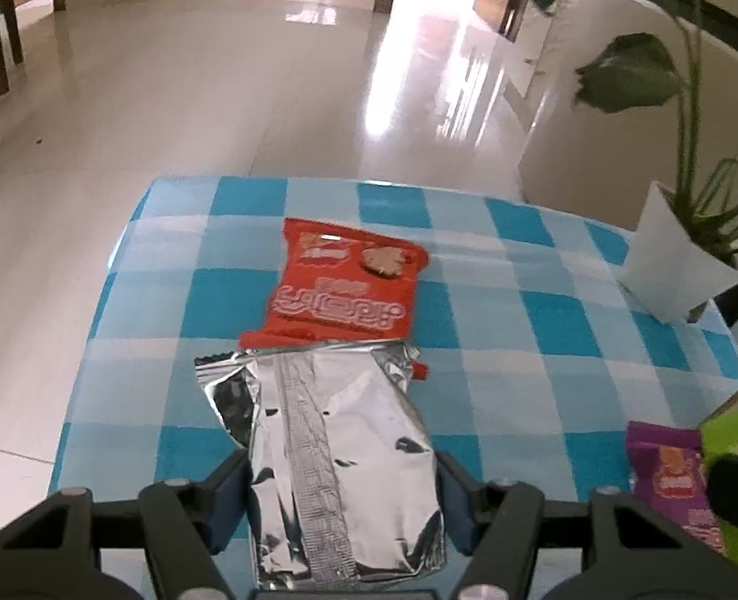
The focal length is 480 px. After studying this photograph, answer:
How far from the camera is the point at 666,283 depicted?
32.9 centimetres

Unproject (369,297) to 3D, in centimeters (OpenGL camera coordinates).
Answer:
(0.0, 0.2, -26.2)

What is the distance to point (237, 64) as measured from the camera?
1.306 m

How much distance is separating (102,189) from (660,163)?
937mm

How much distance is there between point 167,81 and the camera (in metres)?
1.165

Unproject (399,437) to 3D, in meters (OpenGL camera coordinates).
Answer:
(0.009, -0.039, -0.132)

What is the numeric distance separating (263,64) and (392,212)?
121.7 cm

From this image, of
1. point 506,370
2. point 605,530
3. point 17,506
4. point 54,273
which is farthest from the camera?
point 54,273

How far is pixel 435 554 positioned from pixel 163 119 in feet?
3.744

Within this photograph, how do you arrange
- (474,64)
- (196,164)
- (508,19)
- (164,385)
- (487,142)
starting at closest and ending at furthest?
(164,385)
(196,164)
(487,142)
(474,64)
(508,19)

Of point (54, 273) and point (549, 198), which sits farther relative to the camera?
point (549, 198)

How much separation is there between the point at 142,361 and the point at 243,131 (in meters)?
0.884

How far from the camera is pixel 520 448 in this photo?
0.244m

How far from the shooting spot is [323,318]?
0.815ft

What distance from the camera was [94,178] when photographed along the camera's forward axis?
81.5cm

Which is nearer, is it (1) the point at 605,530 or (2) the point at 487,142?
(1) the point at 605,530

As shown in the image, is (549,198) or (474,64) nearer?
(549,198)

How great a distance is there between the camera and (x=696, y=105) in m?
0.281

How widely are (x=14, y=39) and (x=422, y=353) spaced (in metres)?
1.891

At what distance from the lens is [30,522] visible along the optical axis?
0.066 meters

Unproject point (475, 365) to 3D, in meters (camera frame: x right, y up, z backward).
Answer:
(0.064, -0.038, -0.278)

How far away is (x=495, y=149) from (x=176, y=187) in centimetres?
102.4

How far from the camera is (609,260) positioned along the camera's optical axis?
0.391 meters
